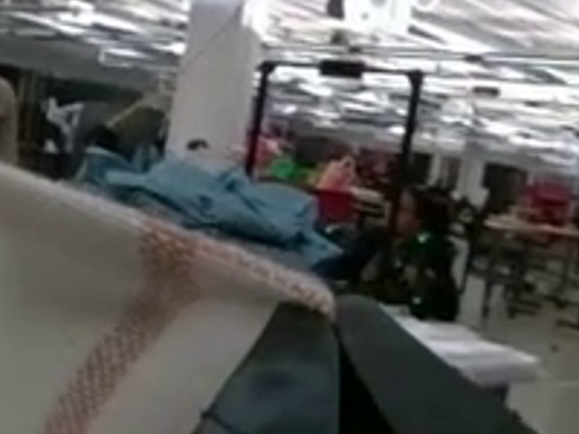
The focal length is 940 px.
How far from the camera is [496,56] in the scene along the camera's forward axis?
538.2 centimetres

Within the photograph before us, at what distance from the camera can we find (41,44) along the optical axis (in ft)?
17.001

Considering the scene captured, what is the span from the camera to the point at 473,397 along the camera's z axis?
0.262 feet

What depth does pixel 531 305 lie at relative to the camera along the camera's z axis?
18.309 ft

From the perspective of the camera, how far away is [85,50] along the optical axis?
17.152 feet

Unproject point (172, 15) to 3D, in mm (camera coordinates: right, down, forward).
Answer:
(-679, -1155, 5332)

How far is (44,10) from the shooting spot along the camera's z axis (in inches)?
205.47

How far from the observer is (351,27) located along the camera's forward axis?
5315mm

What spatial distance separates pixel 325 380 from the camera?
0.274 ft

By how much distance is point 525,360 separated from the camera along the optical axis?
2373 millimetres

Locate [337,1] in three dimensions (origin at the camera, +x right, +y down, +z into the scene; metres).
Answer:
(0.260, -1.213, 5.270)

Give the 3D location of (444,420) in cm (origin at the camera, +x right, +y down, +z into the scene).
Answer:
(1.2, 1.6, 7.5)
